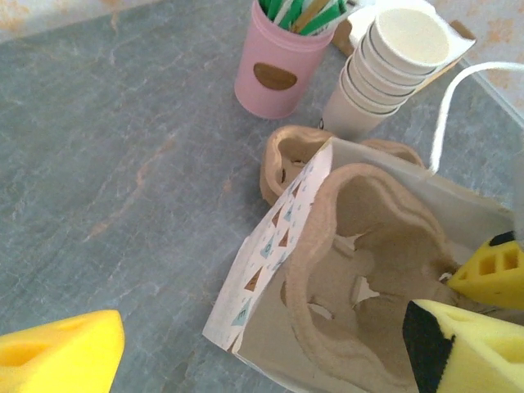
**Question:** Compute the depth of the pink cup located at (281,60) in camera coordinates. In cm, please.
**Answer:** 38.6 cm

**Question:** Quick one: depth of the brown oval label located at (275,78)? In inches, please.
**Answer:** 16.3 in

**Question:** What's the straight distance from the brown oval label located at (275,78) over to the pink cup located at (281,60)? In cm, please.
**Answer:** 2.9 cm

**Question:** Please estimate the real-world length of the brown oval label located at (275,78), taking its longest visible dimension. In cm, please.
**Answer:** 5.4 cm

